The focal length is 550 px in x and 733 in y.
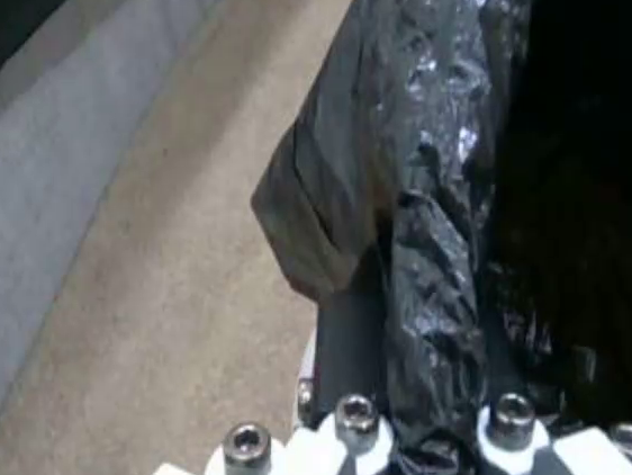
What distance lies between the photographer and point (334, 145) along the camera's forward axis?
0.458ft

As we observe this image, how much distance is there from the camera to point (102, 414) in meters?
0.487

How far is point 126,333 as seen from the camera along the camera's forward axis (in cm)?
52.3

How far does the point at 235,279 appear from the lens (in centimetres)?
54.7

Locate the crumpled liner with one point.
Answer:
(427, 329)

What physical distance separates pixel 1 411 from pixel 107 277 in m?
0.127

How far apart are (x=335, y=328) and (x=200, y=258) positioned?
0.460m

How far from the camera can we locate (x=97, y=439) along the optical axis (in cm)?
47.7

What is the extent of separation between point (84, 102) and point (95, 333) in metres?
0.164

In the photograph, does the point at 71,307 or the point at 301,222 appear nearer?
the point at 301,222

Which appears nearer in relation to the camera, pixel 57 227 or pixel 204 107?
pixel 57 227

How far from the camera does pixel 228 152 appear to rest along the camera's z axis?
24.49 inches

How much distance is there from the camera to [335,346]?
11.3cm

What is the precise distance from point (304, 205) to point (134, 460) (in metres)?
0.375

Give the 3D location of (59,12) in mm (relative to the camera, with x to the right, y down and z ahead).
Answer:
(-218, -143, 487)

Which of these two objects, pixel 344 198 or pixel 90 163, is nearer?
pixel 344 198

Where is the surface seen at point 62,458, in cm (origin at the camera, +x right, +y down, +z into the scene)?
(-21.6, 14.2, 47.0)

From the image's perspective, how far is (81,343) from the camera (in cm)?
52.0
